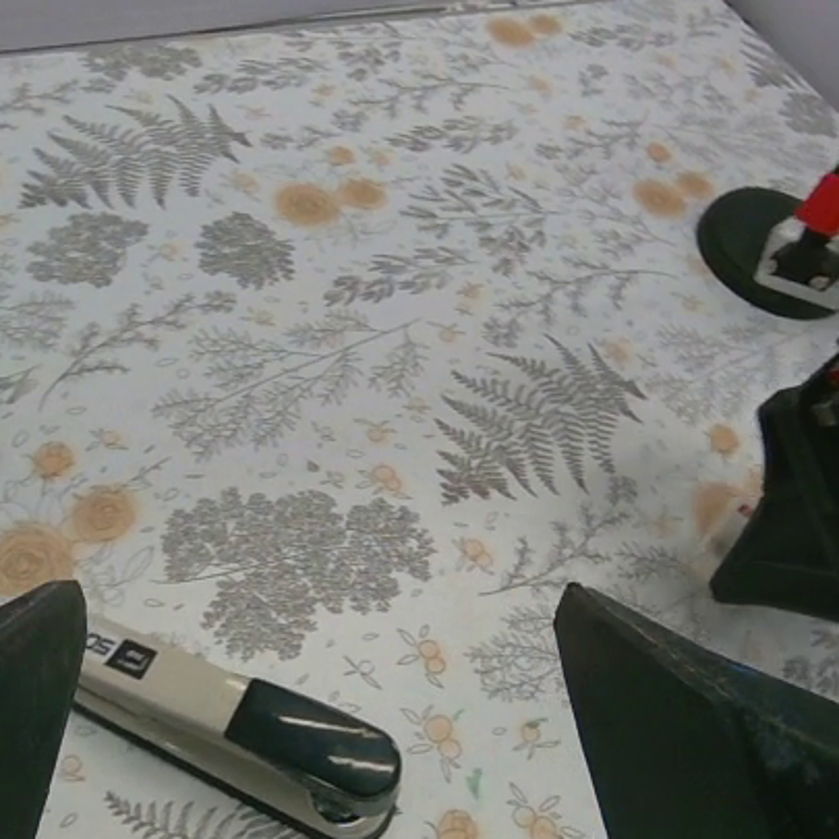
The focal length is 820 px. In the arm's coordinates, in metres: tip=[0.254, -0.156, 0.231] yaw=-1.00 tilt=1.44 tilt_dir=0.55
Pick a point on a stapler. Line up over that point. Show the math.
Stapler: pixel (301, 761)
Where the gripper would land: (226, 824)
Offset right in the picture ≈ 0.020 m
Offset up in the picture ≈ 0.011 m
Picture right, in the arm's axes = (cos(yaw), sin(yaw)) = (cos(-1.00), sin(-1.00)) = (0.540, -0.841)
Picture up, in the arm's axes = (-sin(yaw), cos(yaw)) = (0.841, 0.540)
Move = offset right × picture right + offset up × picture up = 0.020 × (0.540, -0.841) + 0.011 × (0.841, 0.540) = (0.020, -0.011) m
Target = tip + move = (0.254, -0.156) + (0.020, -0.011) = (0.274, -0.167) m
Distance to move = √(0.020² + (-0.011)²) = 0.023 m
Lined up to begin with (within 0.02 m)? 0.023 ≥ 0.02, so no
